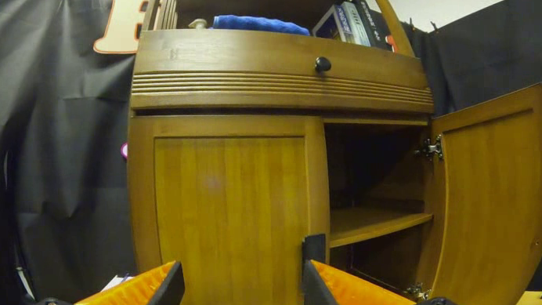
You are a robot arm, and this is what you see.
As for the blue cloth near [258, 23] and the point at [402, 263], the farther away is the point at [402, 263].
The depth of the shoe cabinet near [277, 89] is 0.346 m.
From the viewpoint, the point at [99, 13] is farther than the small round knob near [323, 64] by approximately 0.276 m.
Between the point at [153, 14] and the point at [171, 168], the one more in the foreground is the point at [171, 168].
Along the camera's viewing axis, the point at [74, 251] is 0.497 m out.
